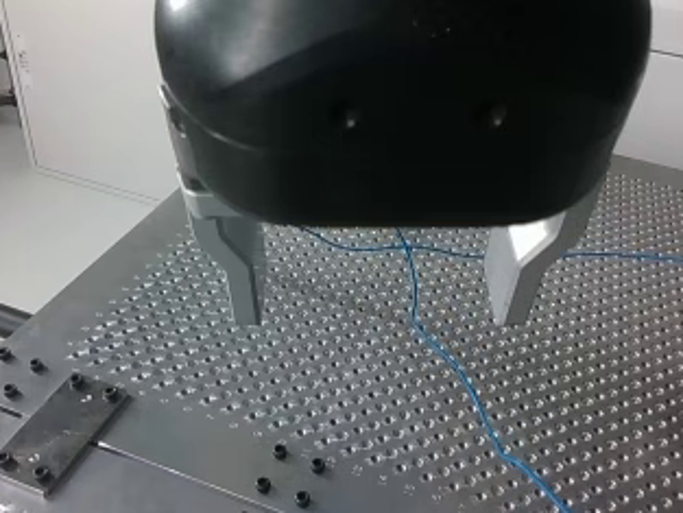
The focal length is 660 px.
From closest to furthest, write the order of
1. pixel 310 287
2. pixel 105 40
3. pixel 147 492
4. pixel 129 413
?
pixel 147 492 < pixel 129 413 < pixel 310 287 < pixel 105 40

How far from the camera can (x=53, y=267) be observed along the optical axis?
5.432 ft

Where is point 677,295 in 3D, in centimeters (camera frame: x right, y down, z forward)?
(35.3, 4.2, 70.5)

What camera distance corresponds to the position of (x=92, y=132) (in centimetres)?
185.6

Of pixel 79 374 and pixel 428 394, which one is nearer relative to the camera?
pixel 79 374

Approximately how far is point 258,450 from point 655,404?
1.121 feet

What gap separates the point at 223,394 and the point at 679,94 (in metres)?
1.155

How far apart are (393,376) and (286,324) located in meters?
0.110

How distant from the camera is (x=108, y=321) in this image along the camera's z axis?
1.900 ft

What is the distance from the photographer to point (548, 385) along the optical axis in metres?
0.576

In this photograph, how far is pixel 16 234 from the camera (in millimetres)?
1745

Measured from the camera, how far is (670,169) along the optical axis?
0.950 metres

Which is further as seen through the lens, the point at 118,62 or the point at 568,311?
the point at 118,62

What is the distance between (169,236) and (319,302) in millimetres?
182

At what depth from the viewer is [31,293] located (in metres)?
1.570

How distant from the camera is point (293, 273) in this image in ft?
2.178

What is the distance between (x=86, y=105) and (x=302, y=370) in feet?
4.935

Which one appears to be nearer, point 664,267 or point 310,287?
point 310,287

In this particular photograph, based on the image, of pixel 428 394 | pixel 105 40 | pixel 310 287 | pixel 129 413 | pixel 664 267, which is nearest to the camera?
pixel 129 413

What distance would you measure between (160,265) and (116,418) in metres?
0.192

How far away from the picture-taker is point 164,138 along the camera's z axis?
1.786 metres

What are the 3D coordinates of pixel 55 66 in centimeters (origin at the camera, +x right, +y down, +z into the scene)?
(-76.0, -50.4, 177.3)

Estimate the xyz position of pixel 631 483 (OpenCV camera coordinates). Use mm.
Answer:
(219, 172, 502)
